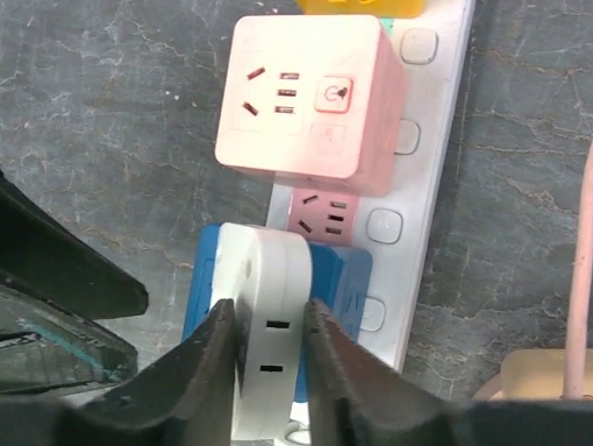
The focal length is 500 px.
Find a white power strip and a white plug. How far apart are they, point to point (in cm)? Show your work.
White power strip: at (430, 37), depth ≈ 22.6 cm
White plug: at (262, 274), depth ≈ 13.6 cm
Offset in the image plane ≈ 12.6 cm
Depth offset = 22.6 - 13.6 = 9.0 cm
Total distance = √(offset in the image plane² + depth offset²) = √(12.6² + 9.0²) = 15.5 cm
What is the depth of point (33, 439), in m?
0.033
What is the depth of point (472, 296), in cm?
24.9
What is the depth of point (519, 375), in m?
0.173
